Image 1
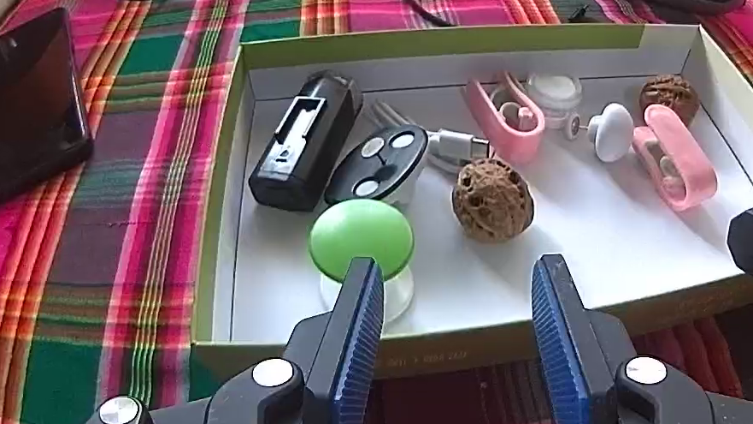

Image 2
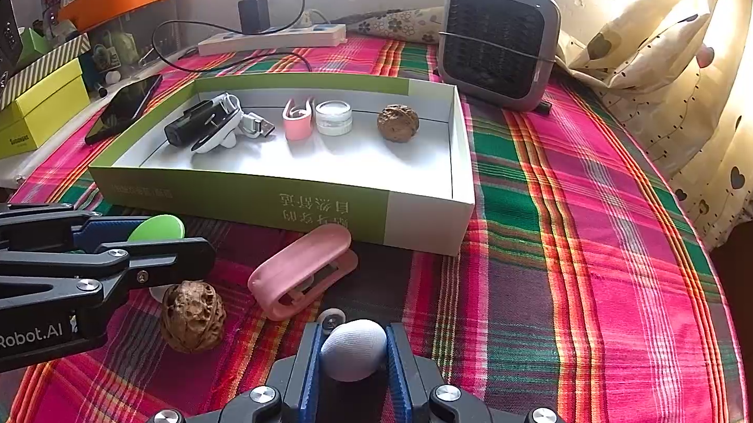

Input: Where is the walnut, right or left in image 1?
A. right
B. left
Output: A
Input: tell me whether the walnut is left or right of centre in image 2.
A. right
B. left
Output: B
